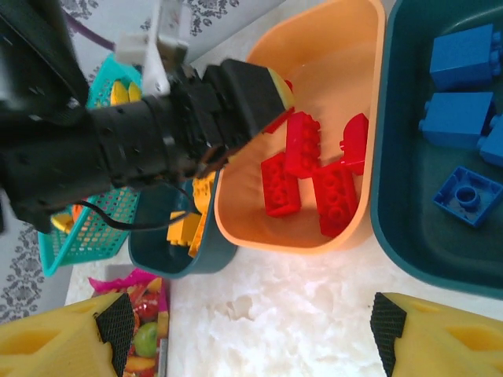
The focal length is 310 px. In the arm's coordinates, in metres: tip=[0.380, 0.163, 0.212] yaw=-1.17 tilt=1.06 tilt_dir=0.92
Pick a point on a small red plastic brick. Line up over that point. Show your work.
Small red plastic brick: at (281, 196)
Going straight down, the gripper lands at: (426, 316)
Error right in the picture ≈ -0.106 m
Error up in the picture ≈ 0.119 m
Picture right, in the arm's axes = (cos(yaw), sin(yaw)) = (cos(-1.17), sin(-1.17)) = (0.390, -0.921)
Picture up, in the arm's axes = (-sin(yaw), cos(yaw)) = (0.921, 0.390)
Move = error right × picture right + error up × picture up = -0.106 × (0.390, -0.921) + 0.119 × (0.921, 0.390) = (0.068, 0.144) m
Goal = tip + move = (0.380, 0.163) + (0.068, 0.144) = (0.448, 0.307) m
Length of the move = √(0.068² + 0.144²) = 0.159 m
Lined up to begin with (within 0.02 m)? 0.159 ≥ 0.02, so no
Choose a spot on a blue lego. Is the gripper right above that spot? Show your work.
Blue lego: at (458, 118)
Going straight down, the gripper lands at: (426, 316)
Error right in the picture ≈ 0.059 m
Error up in the picture ≈ 0.132 m
Picture right, in the arm's axes = (cos(yaw), sin(yaw)) = (cos(-1.17), sin(-1.17)) = (0.390, -0.921)
Picture up, in the arm's axes = (-sin(yaw), cos(yaw)) = (0.921, 0.390)
Move = error right × picture right + error up × picture up = 0.059 × (0.390, -0.921) + 0.132 × (0.921, 0.390) = (0.145, -0.003) m
Goal = tip + move = (0.380, 0.163) + (0.145, -0.003) = (0.525, 0.160) m
Length of the move = √(0.145² + (-0.003)²) = 0.145 m
Lined up (within 0.02 m)? 0.145 ≥ 0.02, so no
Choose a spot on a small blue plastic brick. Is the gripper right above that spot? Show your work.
Small blue plastic brick: at (467, 56)
Going straight down, the gripper lands at: (426, 316)
Error right in the picture ≈ 0.076 m
Error up in the picture ≈ 0.180 m
Picture right, in the arm's axes = (cos(yaw), sin(yaw)) = (cos(-1.17), sin(-1.17)) = (0.390, -0.921)
Picture up, in the arm's axes = (-sin(yaw), cos(yaw)) = (0.921, 0.390)
Move = error right × picture right + error up × picture up = 0.076 × (0.390, -0.921) + 0.180 × (0.921, 0.390) = (0.195, 0.000) m
Goal = tip + move = (0.380, 0.163) + (0.195, 0.000) = (0.575, 0.163) m
Length of the move = √(0.195² + 0.000²) = 0.195 m
Lined up (within 0.02 m)? 0.195 ≥ 0.02, so no
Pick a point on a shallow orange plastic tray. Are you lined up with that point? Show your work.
Shallow orange plastic tray: at (325, 50)
Going straight down, the gripper lands at: (426, 316)
Error right in the picture ≈ -0.036 m
Error up in the picture ≈ 0.275 m
Picture right, in the arm's axes = (cos(yaw), sin(yaw)) = (cos(-1.17), sin(-1.17)) = (0.390, -0.921)
Picture up, in the arm's axes = (-sin(yaw), cos(yaw)) = (0.921, 0.390)
Move = error right × picture right + error up × picture up = -0.036 × (0.390, -0.921) + 0.275 × (0.921, 0.390) = (0.239, 0.140) m
Goal = tip + move = (0.380, 0.163) + (0.239, 0.140) = (0.619, 0.303) m
Length of the move = √(0.239² + 0.140²) = 0.277 m
Lined up (within 0.02 m)? 0.277 ≥ 0.02, so no
